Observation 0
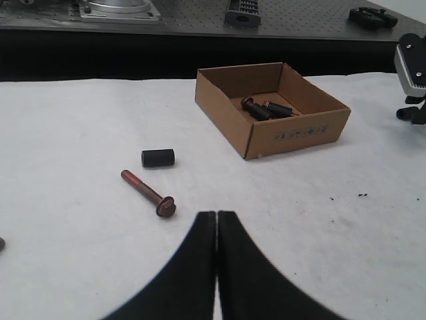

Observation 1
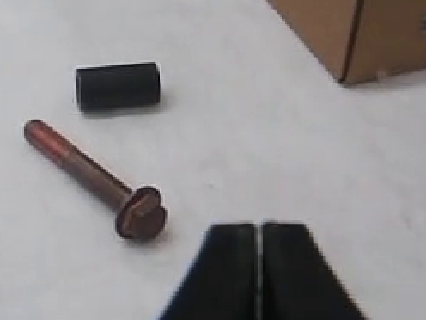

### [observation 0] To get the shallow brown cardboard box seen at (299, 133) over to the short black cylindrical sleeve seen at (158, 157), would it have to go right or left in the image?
Left

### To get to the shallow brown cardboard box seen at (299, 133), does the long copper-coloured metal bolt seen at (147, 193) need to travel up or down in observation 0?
Up

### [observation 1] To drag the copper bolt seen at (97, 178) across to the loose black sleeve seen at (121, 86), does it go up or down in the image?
Up

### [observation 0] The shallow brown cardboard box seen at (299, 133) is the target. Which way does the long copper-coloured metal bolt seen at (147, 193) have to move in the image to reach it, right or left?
Right

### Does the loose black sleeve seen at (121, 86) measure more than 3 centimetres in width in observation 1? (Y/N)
N

